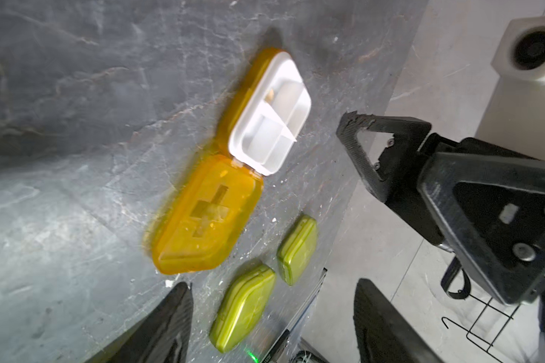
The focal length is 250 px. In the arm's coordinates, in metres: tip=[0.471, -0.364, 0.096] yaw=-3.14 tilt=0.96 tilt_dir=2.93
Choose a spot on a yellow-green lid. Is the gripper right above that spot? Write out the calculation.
Yellow-green lid: at (295, 253)
Spot straight below the gripper: (155, 205)
Gap right in the picture ≈ 0.127 m
Gap up in the picture ≈ -0.182 m
Picture right, in the arm's axes = (cos(yaw), sin(yaw)) = (cos(-3.14), sin(-3.14)) = (-1.000, -0.002)
Picture up, in the arm's axes = (-sin(yaw), cos(yaw)) = (0.002, -1.000)
Move = gap right · picture right + gap up · picture up = 0.127 · (-1.000, -0.002) + (-0.182) · (0.002, -1.000) = (-0.127, 0.182) m
Target = tip + move = (0.471, -0.364) + (-0.127, 0.182) = (0.344, -0.182) m
Length of the move = √((-0.127)² + 0.182²) = 0.222 m
Lined up (within 0.02 m)? 0.222 ≥ 0.02, so no
